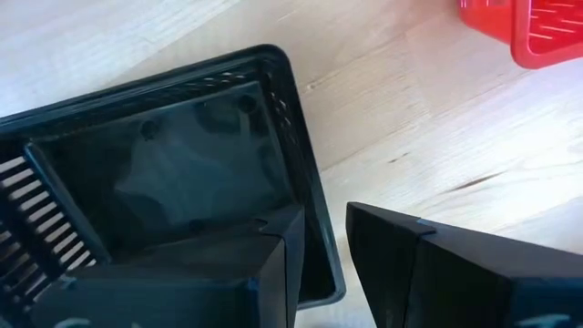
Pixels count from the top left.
Q1. With x increasing rightward, is the step dx from the red basket at [551, 31] to the image centre positive?
A1. No.

Q2. Is the red basket at [551, 31] neither left of the centre nor in the exact middle of the photo?
A2. Yes.

